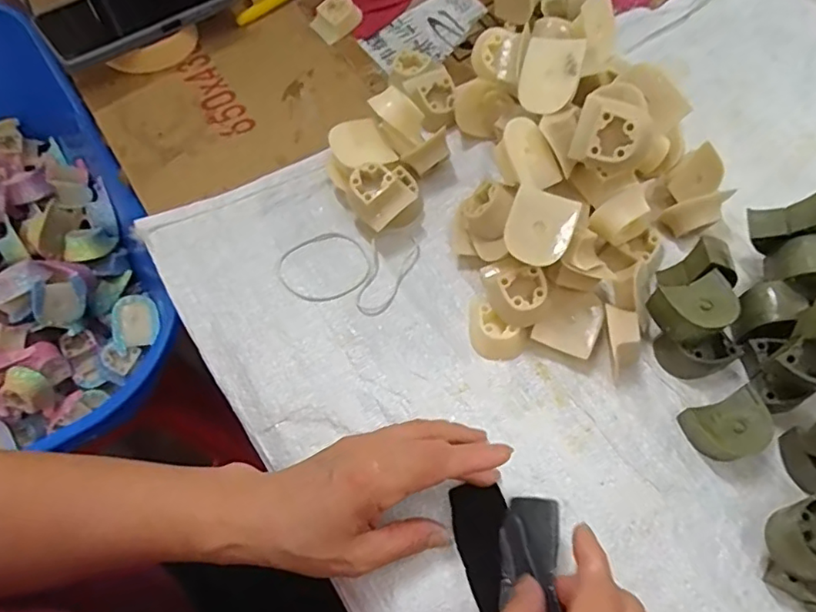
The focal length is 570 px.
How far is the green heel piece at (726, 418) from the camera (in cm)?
37.2
